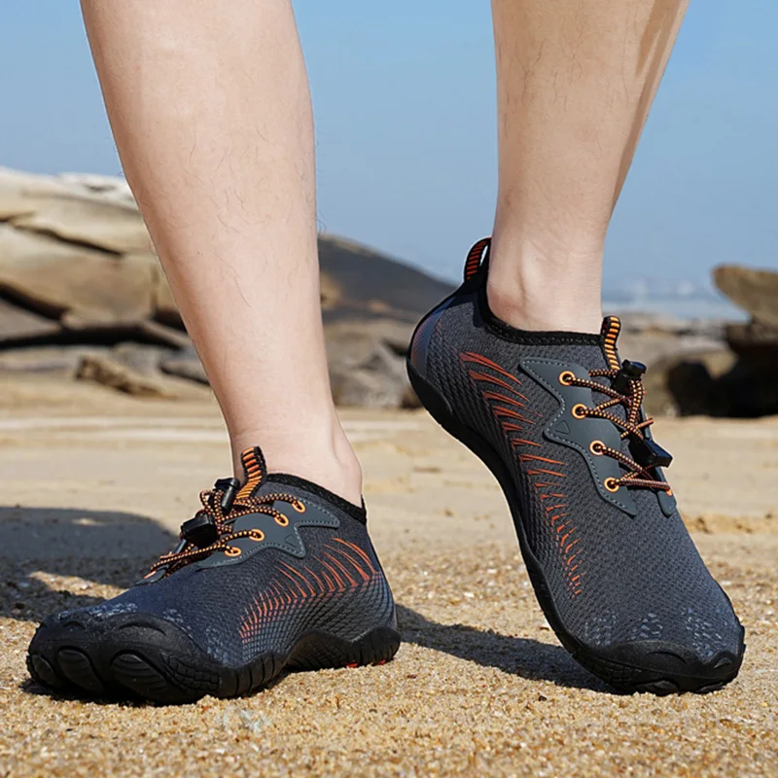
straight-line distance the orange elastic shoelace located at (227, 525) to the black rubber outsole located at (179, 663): 119 mm
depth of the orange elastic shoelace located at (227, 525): 1039 mm
